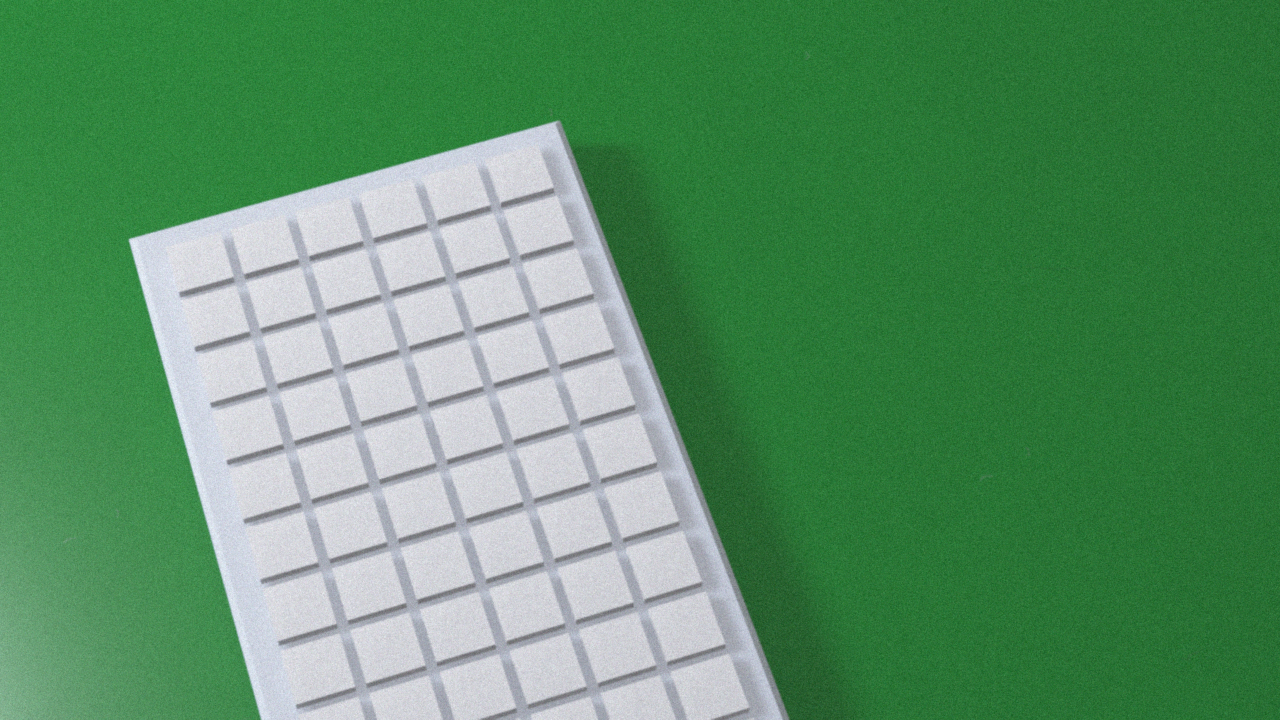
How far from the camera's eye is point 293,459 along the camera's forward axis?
753 mm

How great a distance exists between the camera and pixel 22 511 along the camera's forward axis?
0.762 meters

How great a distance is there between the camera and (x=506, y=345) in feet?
2.516

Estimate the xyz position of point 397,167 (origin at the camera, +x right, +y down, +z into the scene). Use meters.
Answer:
(-0.071, -0.056, 0.802)

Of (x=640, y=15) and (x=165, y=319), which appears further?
(x=640, y=15)

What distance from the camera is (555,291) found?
30.53 inches

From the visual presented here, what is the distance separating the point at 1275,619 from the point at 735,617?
5.74 inches

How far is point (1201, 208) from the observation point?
2.645 ft

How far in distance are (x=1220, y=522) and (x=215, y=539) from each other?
273 mm

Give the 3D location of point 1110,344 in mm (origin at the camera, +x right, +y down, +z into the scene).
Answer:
(134, -4, 783)

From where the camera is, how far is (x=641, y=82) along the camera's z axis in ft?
2.734

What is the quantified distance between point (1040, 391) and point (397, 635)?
7.67 inches

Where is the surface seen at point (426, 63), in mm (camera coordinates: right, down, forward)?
(-65, -90, 838)

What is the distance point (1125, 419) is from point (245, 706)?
0.837ft

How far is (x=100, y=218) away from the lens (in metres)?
0.812

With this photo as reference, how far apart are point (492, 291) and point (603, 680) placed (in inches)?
4.87

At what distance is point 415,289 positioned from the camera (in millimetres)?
780

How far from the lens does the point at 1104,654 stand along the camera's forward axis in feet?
2.408

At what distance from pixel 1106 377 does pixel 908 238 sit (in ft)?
0.235

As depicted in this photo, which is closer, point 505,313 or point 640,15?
point 505,313
